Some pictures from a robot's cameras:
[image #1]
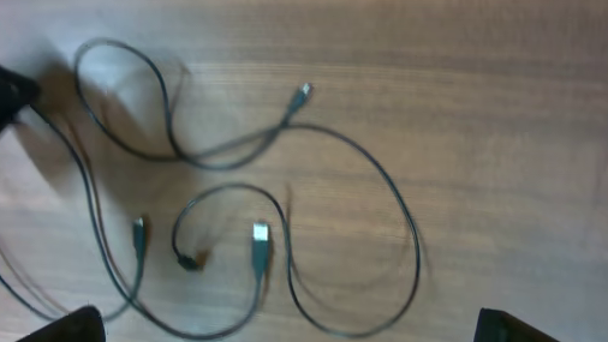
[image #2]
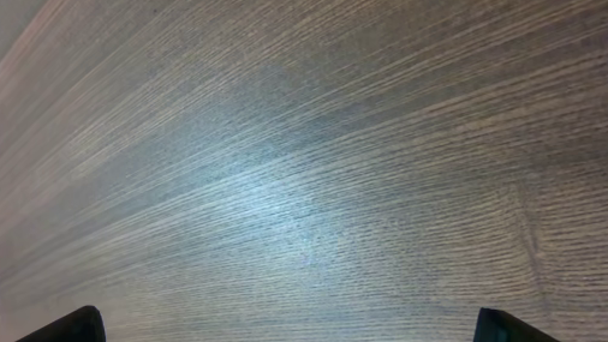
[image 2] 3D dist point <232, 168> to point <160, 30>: 12.2cm.
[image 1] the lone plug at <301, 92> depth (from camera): 35.4cm.
